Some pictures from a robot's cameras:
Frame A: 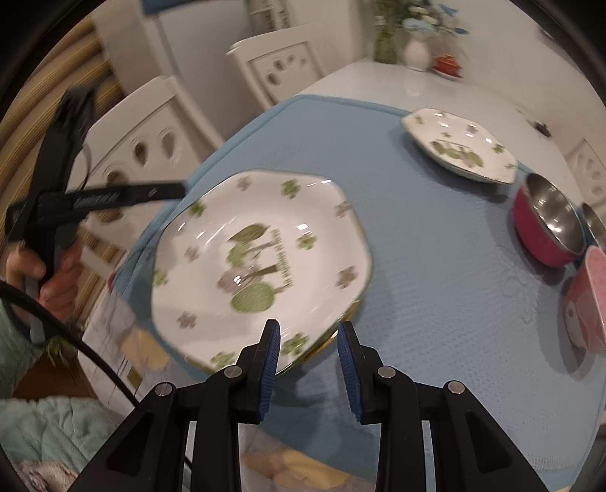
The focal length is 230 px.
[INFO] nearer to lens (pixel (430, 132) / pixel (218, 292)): pixel (218, 292)
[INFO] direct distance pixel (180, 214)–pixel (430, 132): 36.0 cm
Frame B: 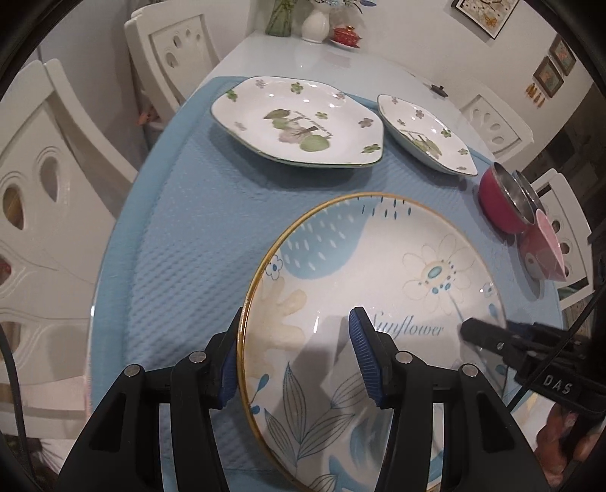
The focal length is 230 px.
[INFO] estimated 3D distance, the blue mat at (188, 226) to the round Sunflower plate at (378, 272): 13.8 cm
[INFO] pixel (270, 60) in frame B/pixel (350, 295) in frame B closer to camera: pixel (350, 295) in frame B
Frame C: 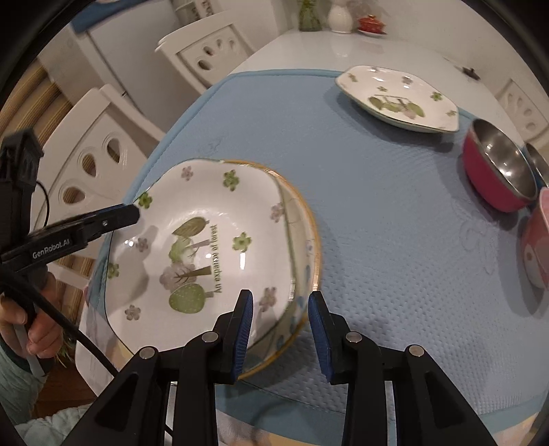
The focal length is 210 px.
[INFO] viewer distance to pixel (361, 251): 16.3 cm
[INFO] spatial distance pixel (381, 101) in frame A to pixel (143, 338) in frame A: 53.7 cm
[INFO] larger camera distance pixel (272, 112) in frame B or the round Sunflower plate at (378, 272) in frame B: pixel (272, 112) in frame B
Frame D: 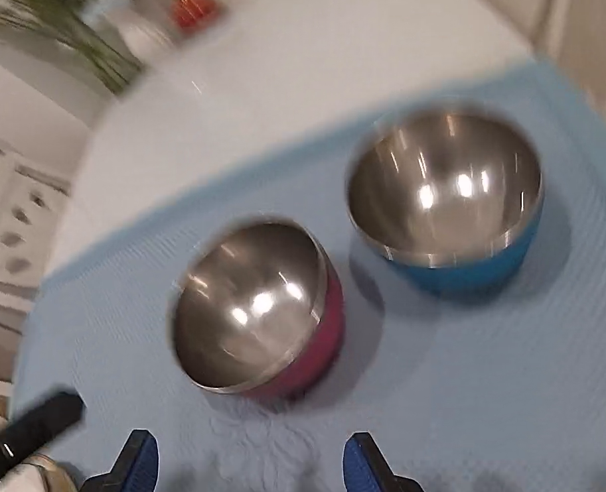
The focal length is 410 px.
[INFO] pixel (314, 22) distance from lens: 53.6 cm
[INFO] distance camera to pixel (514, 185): 21.7 cm
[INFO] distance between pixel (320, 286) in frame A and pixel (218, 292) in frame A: 8.4 cm
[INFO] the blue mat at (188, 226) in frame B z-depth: 15.7 cm
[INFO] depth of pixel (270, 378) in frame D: 21.5 cm
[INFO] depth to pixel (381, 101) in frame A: 36.1 cm
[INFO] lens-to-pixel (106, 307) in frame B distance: 11.6 cm
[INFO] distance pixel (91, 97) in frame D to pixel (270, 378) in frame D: 87.0 cm
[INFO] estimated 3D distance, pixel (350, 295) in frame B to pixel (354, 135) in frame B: 19.3 cm
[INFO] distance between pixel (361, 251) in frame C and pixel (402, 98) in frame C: 26.5 cm
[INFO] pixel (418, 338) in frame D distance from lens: 24.4 cm
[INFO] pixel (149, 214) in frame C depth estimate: 17.4 cm
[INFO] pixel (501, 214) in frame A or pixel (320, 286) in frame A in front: pixel (320, 286) in frame A
